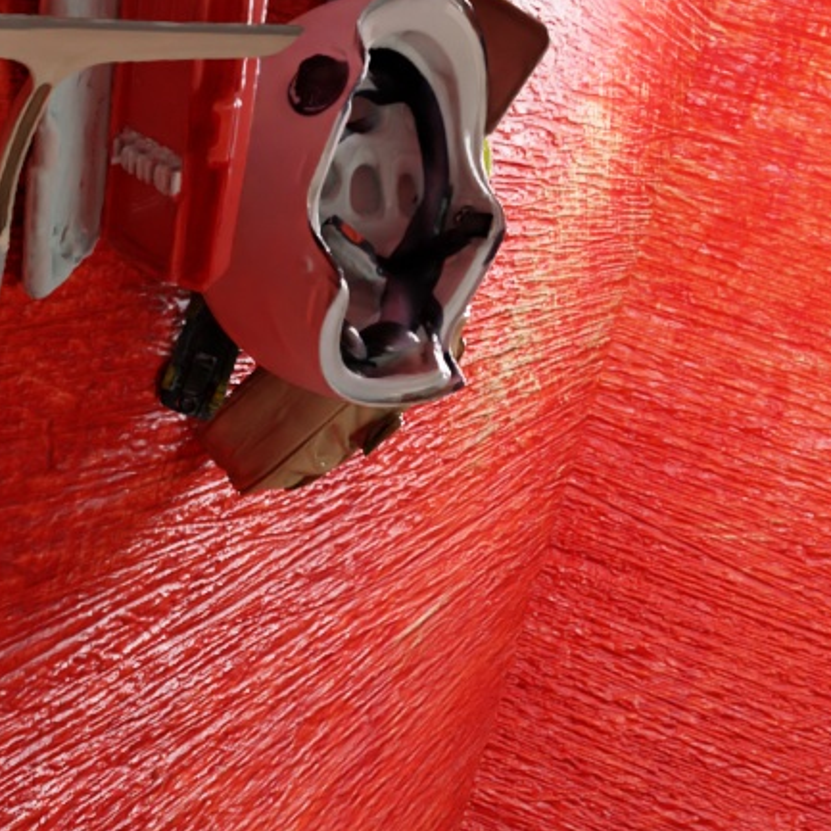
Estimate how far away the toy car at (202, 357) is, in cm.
111.8
